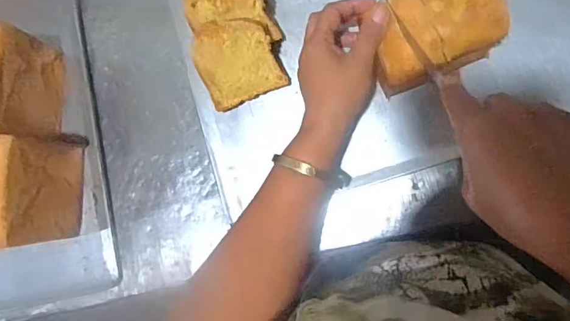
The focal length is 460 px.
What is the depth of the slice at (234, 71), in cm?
43.6
